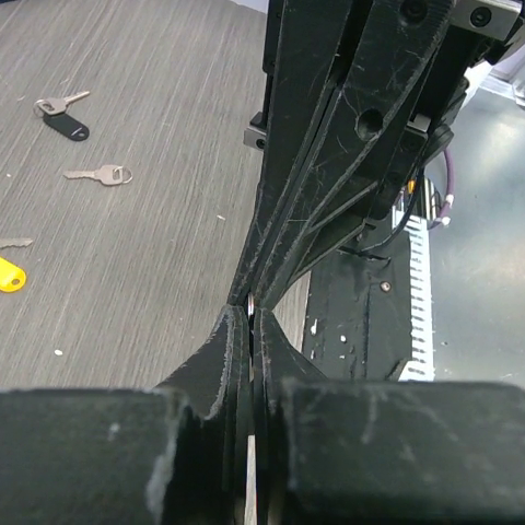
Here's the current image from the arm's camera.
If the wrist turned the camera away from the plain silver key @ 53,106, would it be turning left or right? right
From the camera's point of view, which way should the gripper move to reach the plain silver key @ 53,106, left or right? left
